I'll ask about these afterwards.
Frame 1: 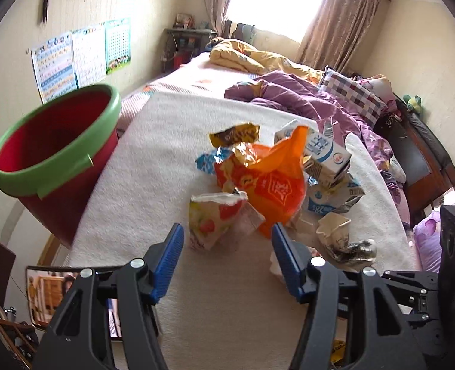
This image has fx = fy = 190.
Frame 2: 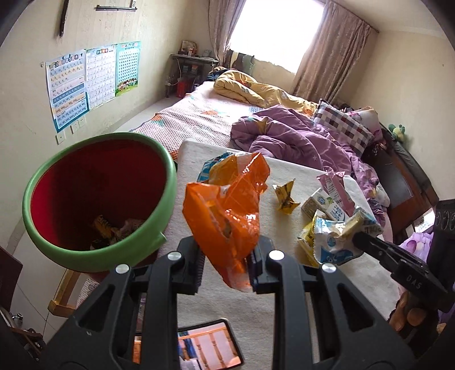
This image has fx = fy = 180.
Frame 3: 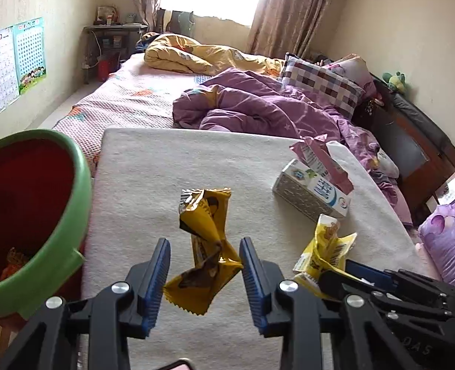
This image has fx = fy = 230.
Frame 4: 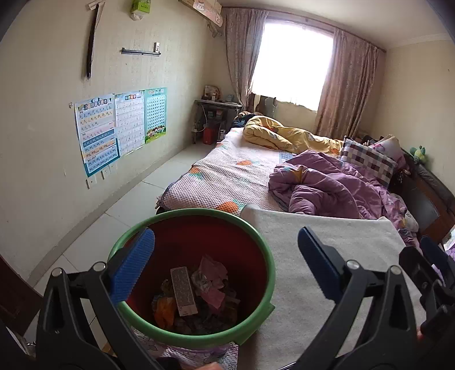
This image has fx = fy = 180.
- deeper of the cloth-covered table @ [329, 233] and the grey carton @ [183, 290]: cloth-covered table
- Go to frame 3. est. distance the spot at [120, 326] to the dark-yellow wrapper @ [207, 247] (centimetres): 7
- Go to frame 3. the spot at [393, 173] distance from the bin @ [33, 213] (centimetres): 169
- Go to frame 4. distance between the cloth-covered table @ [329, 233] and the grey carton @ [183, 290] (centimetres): 36
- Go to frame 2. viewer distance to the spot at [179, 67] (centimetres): 236
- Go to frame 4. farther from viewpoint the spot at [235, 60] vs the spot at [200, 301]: spot at [235, 60]
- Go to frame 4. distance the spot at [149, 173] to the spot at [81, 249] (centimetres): 120
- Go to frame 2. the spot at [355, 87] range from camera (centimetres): 205
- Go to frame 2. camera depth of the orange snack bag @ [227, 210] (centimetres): 8
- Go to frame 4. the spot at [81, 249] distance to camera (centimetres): 97
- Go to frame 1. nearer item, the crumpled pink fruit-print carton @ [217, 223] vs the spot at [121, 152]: crumpled pink fruit-print carton @ [217, 223]
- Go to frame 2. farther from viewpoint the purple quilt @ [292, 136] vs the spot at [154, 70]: spot at [154, 70]
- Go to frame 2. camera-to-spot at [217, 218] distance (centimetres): 8
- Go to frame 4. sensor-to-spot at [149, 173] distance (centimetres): 195
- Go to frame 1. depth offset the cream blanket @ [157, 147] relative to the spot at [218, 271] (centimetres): 8
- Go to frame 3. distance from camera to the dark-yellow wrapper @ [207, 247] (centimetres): 12
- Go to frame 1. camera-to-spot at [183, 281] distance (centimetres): 15
